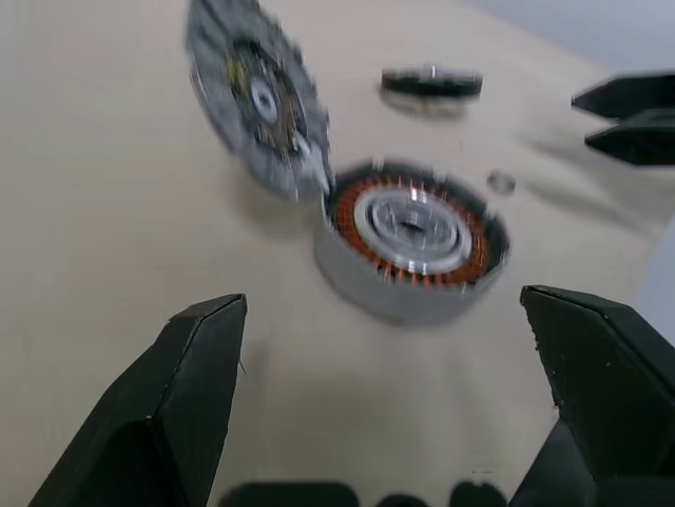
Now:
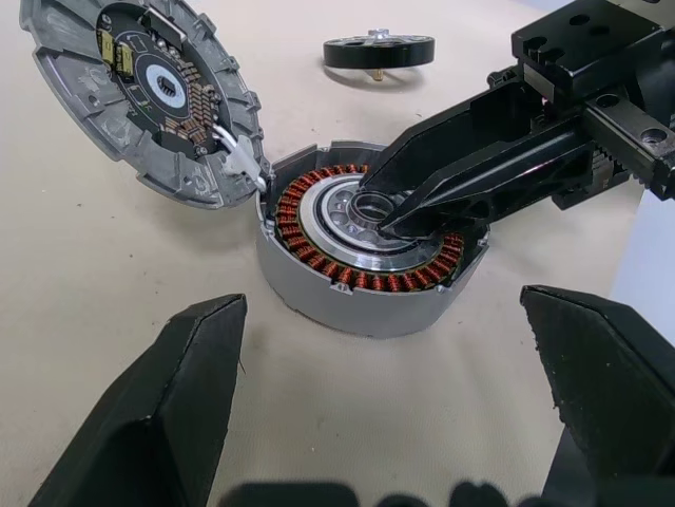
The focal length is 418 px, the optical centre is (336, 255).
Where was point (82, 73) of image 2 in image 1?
[216, 88]
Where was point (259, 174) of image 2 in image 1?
[325, 178]
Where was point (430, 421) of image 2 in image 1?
[442, 398]
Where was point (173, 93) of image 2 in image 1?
[269, 107]
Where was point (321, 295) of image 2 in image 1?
[365, 281]
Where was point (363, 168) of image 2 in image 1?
[408, 181]
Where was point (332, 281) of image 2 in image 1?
[377, 272]
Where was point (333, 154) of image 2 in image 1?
[385, 170]
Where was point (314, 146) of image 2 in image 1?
[370, 158]
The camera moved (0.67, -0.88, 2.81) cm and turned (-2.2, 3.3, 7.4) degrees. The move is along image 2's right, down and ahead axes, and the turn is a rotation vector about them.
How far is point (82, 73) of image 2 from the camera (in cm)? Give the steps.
Same point in image 1: (216, 88)
Lens distortion: small
With the camera's turn undone = (216, 88) rotated by (2.2, -3.3, -7.4) degrees = (165, 85)
Shift in x = 165 - 82 = 83 px
Pixels from centre = 165 - 336 = -171 px
Depth = (focal length * move right - pixels from centre * move ahead) / shift = (418 * 0.67 - (-171) * 2.81) / 83 = (280.06 - (-480.51)) / 83 = 760.57 / 83 = 9.2 cm
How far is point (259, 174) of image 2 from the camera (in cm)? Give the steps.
Same point in image 1: (325, 178)
Lens distortion: small
With the camera's turn undone = (325, 178) rotated by (2.2, -3.3, -7.4) degrees = (290, 165)
Shift in x = 290 - 259 = 31 px
Pixels from centre = 290 - 336 = -46 px
Depth = (focal length * move right - pixels from centre * move ahead) / shift = (418 * 0.67 - (-46) * 2.81) / 31 = (280.06 - (-129.26)) / 31 = 409.32 / 31 = 13.2 cm
